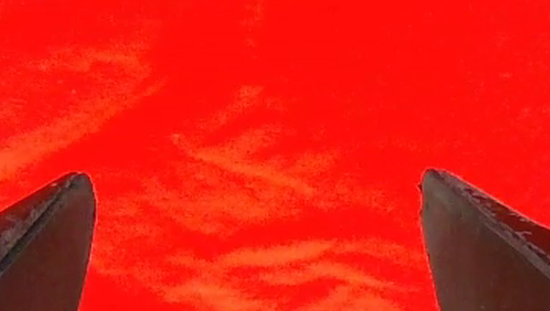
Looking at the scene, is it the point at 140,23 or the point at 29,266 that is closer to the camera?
the point at 29,266

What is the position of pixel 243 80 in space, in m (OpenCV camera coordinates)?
(-0.011, -0.026, 0.225)

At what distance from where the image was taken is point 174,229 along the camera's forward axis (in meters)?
0.264

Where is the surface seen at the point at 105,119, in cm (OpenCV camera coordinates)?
(-6.4, -1.4, 24.8)

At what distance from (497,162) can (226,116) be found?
9.3 cm

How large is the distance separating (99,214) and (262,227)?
0.225ft

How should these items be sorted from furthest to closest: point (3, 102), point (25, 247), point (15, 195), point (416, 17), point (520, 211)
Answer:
1. point (15, 195)
2. point (3, 102)
3. point (520, 211)
4. point (416, 17)
5. point (25, 247)

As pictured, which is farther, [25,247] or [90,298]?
[90,298]

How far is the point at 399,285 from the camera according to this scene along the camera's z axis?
0.251 metres

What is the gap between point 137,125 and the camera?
0.800 feet

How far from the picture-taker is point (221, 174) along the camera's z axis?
0.248m

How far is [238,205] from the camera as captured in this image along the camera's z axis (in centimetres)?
25.2

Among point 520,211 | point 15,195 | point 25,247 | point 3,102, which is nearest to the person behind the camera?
point 25,247

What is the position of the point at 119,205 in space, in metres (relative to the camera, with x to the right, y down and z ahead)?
(-0.063, 0.019, 0.265)

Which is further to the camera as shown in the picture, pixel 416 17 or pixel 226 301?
pixel 226 301

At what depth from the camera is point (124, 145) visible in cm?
24.9

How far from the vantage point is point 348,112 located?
0.224m

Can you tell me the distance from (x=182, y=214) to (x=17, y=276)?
0.157 meters

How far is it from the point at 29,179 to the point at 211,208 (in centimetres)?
8.0

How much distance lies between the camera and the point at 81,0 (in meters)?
0.231

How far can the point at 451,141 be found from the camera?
8.70 inches

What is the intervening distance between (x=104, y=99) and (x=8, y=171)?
62 mm
